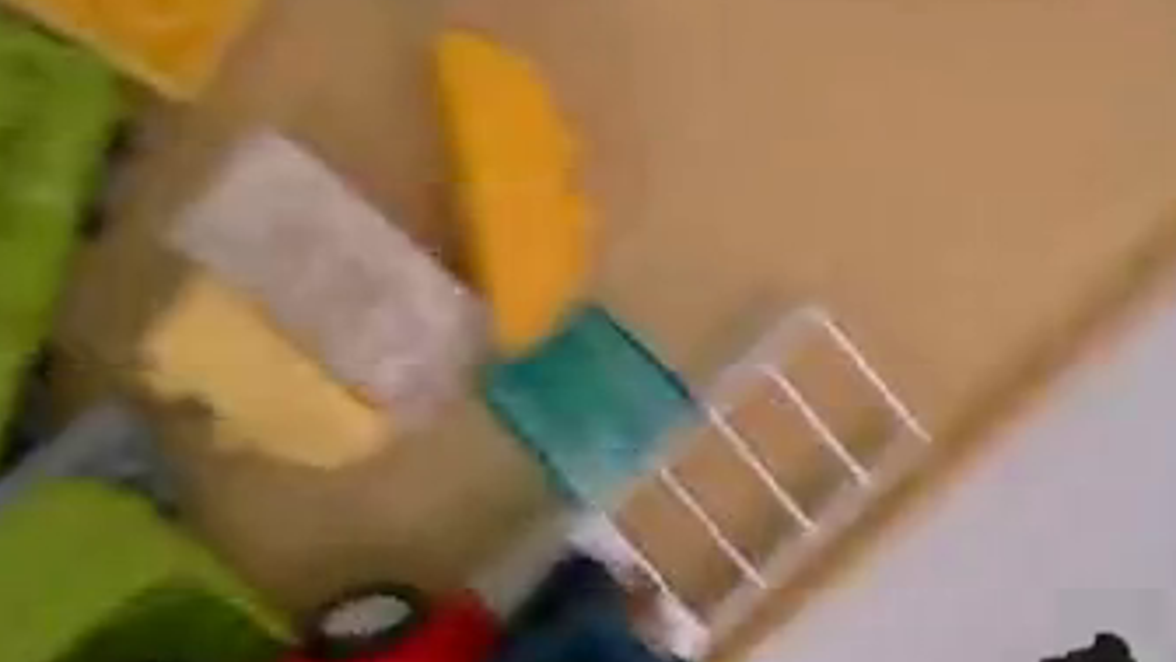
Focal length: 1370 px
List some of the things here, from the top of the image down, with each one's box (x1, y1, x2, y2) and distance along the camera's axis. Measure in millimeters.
1. yellow toy block: [434, 32, 595, 357], 273 mm
2. yellow toy block: [140, 277, 388, 469], 265 mm
3. teal toy block: [483, 308, 700, 508], 284 mm

